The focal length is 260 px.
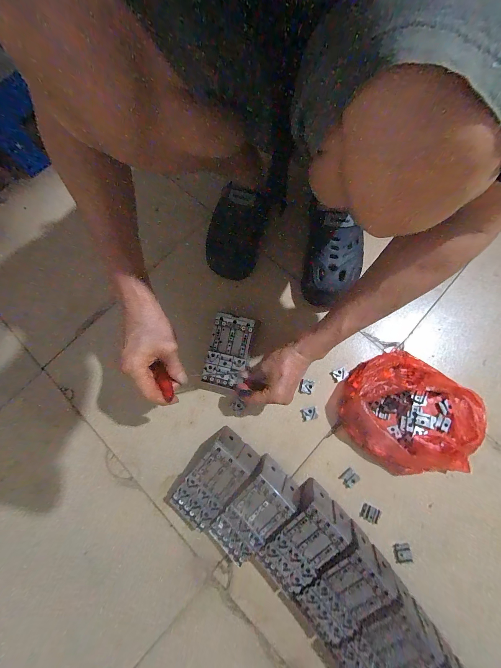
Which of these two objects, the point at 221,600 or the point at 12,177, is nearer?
the point at 221,600

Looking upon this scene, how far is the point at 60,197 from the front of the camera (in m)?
0.667

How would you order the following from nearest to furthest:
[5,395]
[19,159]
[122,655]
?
[122,655], [5,395], [19,159]

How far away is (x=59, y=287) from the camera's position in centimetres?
57.2

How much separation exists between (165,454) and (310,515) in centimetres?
26.8

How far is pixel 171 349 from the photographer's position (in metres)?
0.338

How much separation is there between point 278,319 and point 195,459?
318 mm

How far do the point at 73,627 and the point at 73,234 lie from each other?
726mm

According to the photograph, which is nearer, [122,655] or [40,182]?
[122,655]

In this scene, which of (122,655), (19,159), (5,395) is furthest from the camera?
(19,159)

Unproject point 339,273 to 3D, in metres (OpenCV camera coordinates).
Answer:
(0.170, -0.115, 0.492)

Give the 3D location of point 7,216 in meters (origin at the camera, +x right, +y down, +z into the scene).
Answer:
(-0.570, -0.276, 0.606)

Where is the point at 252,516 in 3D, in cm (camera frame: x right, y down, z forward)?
(0.4, 28.8, 40.8)

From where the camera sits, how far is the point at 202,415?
1.625 feet

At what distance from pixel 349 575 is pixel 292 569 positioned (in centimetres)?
8.3

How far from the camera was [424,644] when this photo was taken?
35.1 centimetres

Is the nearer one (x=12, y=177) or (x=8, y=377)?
(x=8, y=377)

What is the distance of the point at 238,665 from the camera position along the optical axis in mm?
391

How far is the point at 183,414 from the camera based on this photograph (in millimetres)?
496

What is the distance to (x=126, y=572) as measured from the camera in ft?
1.452

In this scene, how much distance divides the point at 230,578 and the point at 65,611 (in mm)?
280

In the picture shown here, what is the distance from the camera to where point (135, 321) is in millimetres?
320

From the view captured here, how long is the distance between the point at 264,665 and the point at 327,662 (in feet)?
0.313
